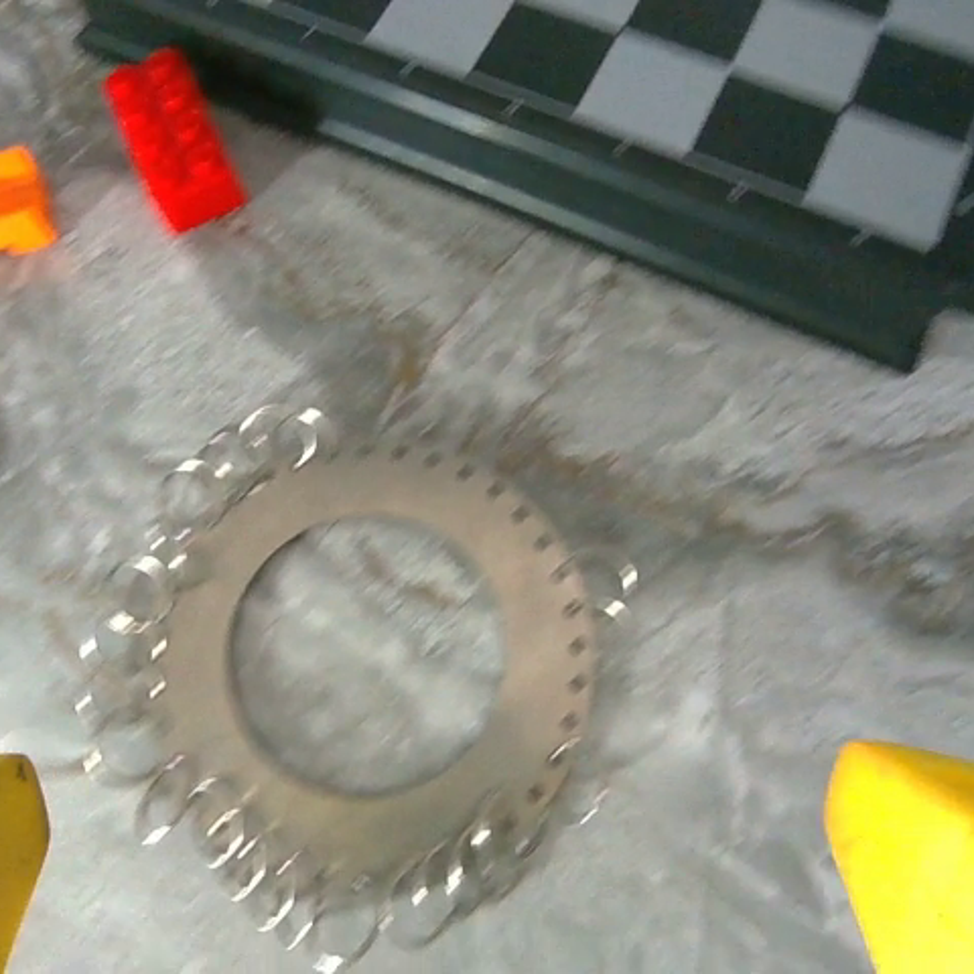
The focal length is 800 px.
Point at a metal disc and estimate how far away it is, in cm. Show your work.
Pixel: (366, 837)
Edge pixels: (169, 732), (585, 591)
Size in pixels = sqrt((585 - 169)^2 + (732 - 591)^2) = 439 px
True size ≈ 13.6 cm
Distance = focal length * true size / size in pixels = 800 * 13.6 / 439 = 24.8 cm
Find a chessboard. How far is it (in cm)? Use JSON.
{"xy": [816, 161], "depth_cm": 25.2}
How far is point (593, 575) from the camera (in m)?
0.253
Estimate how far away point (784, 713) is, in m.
0.237
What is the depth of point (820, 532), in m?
0.255
